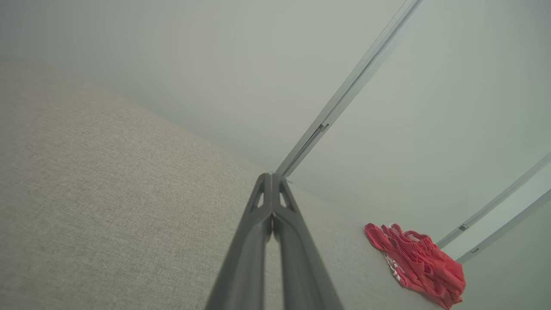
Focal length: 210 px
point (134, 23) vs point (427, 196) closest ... Point (134, 23).
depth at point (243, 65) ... 0.611m.
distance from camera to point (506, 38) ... 0.628m.
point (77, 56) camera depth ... 0.549m.
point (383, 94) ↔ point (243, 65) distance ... 0.466m.
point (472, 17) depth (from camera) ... 0.598m.
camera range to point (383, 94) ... 0.707m.
